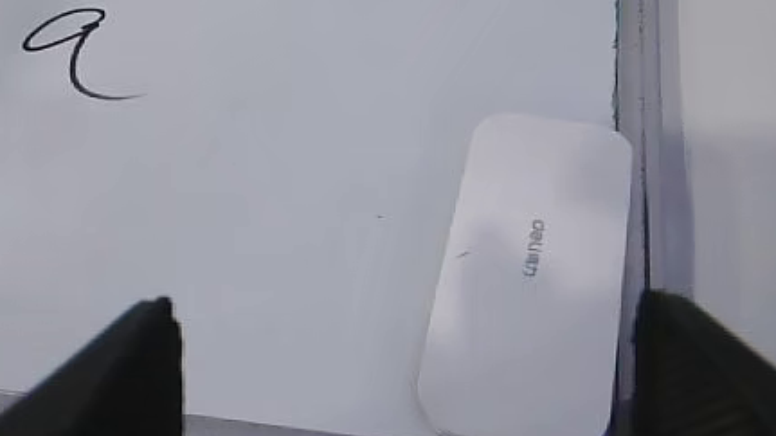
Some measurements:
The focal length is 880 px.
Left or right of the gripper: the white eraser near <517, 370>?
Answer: Right.
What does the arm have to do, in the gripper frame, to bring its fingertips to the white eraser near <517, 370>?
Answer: 4.0 centimeters to the right; 10.7 centimeters down; 13.5 centimeters forward.
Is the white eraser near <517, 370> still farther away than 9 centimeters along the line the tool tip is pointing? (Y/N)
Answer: Y.
